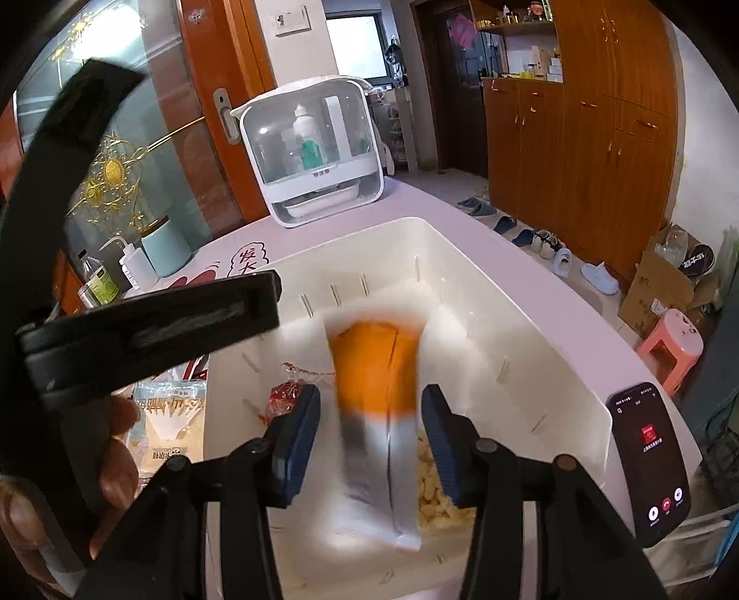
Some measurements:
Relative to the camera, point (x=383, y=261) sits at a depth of 33.6 cm.
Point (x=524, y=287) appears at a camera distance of 31.9 cm.
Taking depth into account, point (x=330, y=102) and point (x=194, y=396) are 53.0 cm apart.
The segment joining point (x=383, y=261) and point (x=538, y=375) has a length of 22.1 cm.
